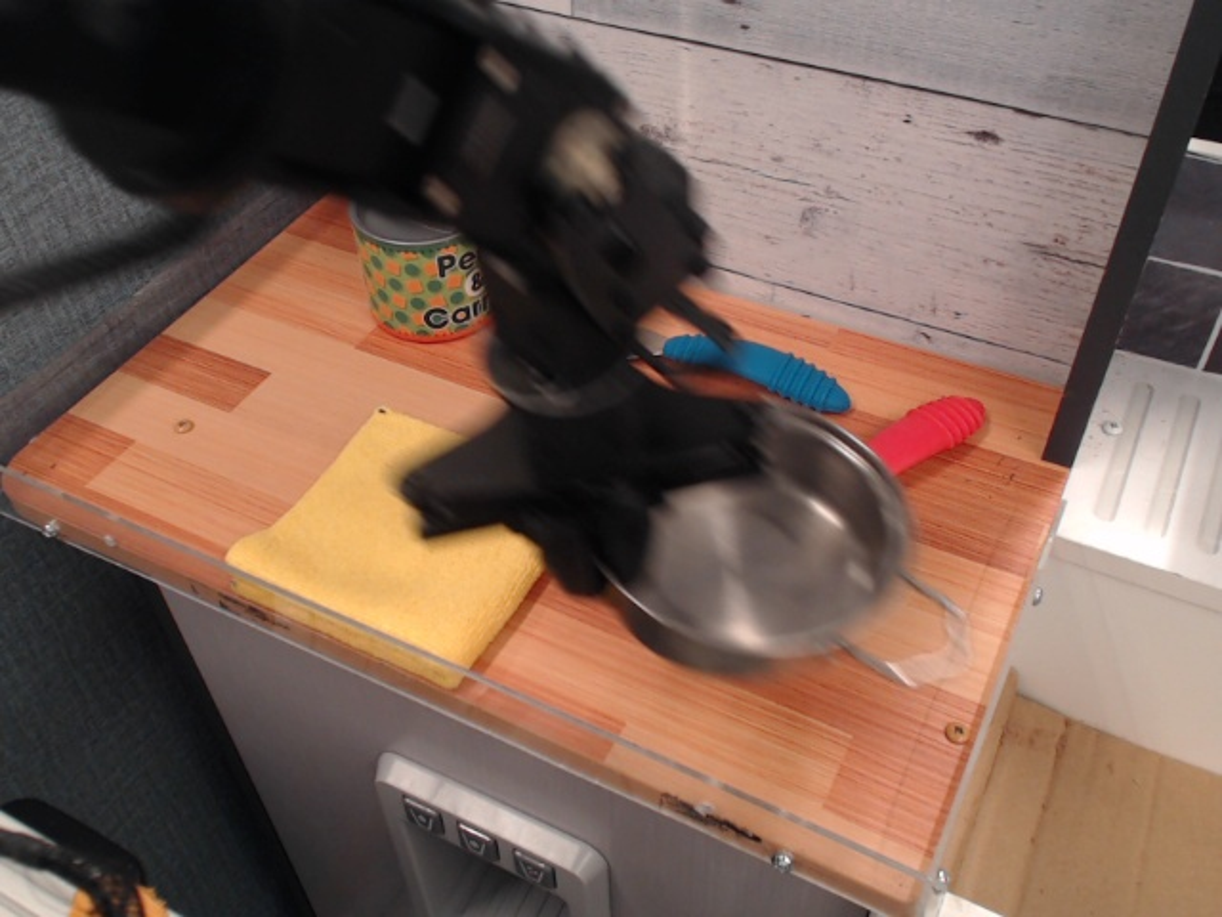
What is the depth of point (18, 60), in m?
0.13
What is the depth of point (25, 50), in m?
0.13
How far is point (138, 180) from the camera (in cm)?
16.3
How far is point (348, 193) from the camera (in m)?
0.19
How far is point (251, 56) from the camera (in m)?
0.15
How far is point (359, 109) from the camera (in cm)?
17.8
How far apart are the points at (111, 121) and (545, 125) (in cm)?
8.0
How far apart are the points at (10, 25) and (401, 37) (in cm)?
6.2
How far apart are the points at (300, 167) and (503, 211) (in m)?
0.04
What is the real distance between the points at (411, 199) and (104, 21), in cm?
6.6
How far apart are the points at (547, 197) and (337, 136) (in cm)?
4.7
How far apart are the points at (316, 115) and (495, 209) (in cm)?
4.1
